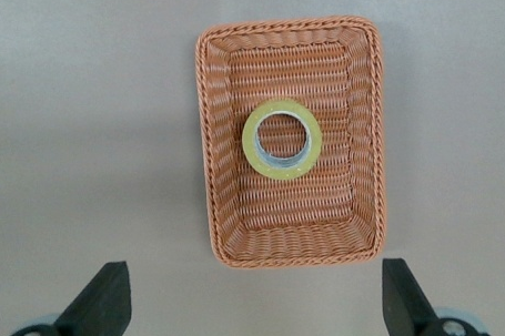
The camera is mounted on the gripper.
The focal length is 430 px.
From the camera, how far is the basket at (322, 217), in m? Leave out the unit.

0.650

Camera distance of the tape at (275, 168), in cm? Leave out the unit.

59.8

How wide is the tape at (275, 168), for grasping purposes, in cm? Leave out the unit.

10.9

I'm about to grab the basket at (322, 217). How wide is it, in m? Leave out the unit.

0.241

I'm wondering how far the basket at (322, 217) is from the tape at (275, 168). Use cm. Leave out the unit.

12.0

